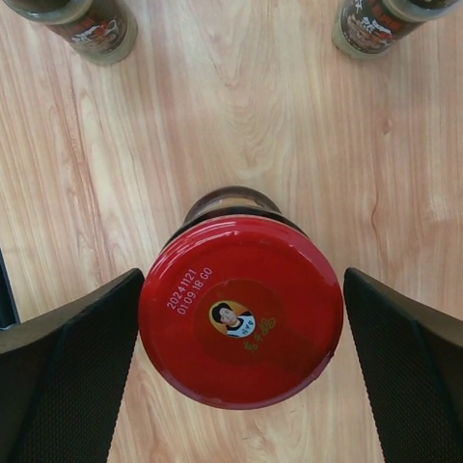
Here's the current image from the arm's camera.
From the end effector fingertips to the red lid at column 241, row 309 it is 3.3 centimetres.
